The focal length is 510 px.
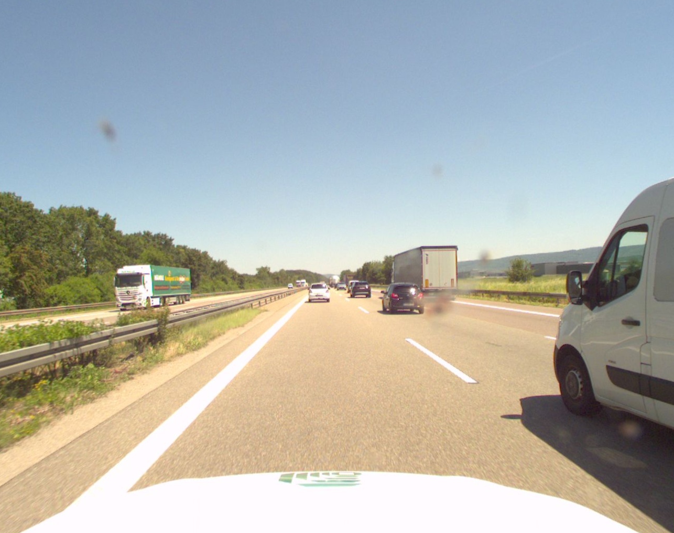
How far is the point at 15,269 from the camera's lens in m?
43.2

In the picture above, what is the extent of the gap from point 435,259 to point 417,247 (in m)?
2.46

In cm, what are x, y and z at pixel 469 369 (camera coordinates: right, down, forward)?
(224, 174, 879)

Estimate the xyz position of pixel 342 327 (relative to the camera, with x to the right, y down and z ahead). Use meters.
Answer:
(0.12, 2.06, 17.30)

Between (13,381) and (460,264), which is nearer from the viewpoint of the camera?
(13,381)

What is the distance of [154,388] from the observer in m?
7.53

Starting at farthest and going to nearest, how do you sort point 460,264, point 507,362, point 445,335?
point 460,264 → point 445,335 → point 507,362

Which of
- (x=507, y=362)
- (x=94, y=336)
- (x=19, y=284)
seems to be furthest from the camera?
(x=19, y=284)

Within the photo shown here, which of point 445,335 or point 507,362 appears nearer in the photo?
point 507,362

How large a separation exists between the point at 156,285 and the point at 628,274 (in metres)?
46.4

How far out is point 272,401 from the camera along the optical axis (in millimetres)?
6512

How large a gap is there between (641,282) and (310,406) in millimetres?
3753

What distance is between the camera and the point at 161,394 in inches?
270

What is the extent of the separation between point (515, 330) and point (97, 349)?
11.8 meters

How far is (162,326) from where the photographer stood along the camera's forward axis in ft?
41.2

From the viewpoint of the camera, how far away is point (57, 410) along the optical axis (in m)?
6.21

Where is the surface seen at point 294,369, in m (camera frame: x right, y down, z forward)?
(-0.78, 1.81, 8.92)

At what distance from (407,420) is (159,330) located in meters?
8.65

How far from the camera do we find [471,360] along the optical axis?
389 inches

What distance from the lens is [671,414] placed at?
14.0ft

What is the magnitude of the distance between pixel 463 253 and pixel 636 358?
31.3 metres

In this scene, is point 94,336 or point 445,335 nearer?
point 94,336

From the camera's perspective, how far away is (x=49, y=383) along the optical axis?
24.2 ft
